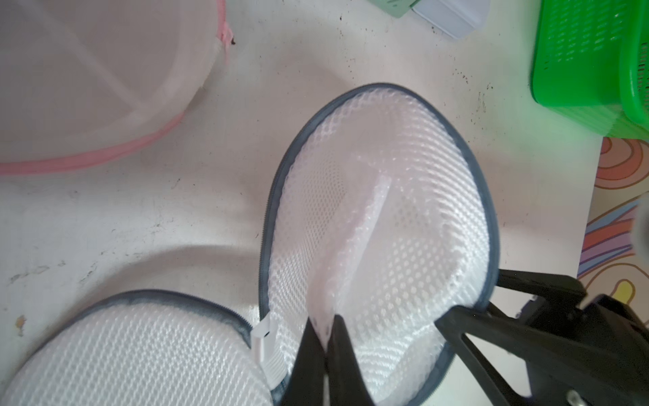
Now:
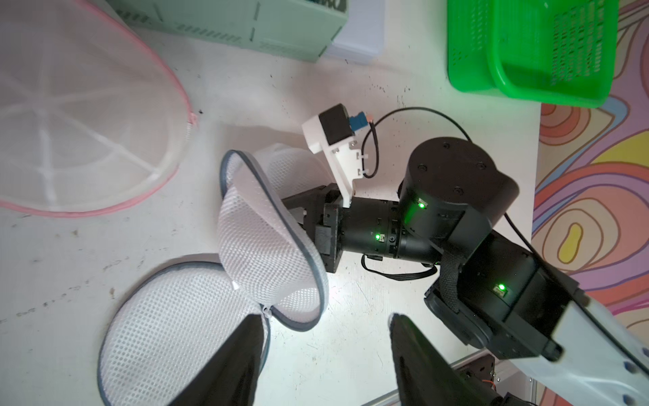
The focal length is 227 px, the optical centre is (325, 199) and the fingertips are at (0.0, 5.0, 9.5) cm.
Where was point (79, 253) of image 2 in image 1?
out of view
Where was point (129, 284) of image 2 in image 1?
[59, 309]
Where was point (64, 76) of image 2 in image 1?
out of view
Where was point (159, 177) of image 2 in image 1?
[146, 121]
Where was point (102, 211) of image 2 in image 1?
[21, 168]
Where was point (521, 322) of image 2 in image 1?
out of view
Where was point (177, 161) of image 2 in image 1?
[186, 102]
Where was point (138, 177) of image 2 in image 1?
[105, 114]
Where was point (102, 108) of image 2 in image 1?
out of view
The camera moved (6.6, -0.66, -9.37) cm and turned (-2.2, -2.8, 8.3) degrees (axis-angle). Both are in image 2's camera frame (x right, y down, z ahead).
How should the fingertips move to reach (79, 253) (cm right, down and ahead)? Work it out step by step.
In image 1: out of view, so can't triangulate
Depth by eye ≈ 21.3 cm
Right of the camera ≈ -23.2 cm
Down from the camera ≈ 4.8 cm
Offset = (right, down, depth) − fingertips = (-23.2, 4.8, 21.3) − (0.0, 5.0, 9.5) = (-23.2, -0.2, 11.8) cm
If I closed now, would that point be between the fingertips? no
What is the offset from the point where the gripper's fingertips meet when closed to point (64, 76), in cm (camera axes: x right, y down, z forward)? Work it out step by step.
In image 1: out of view, so can't triangulate
Depth by eye ≈ 15.2 cm
Right of the camera ≈ -17.6 cm
Down from the camera ≈ -7.8 cm
Offset = (right, down, depth) − fingertips = (-17.6, -7.8, 15.2) − (0.0, 5.0, 9.5) = (-17.6, -12.8, 5.7) cm
If I closed now, would that point be between the fingertips? no
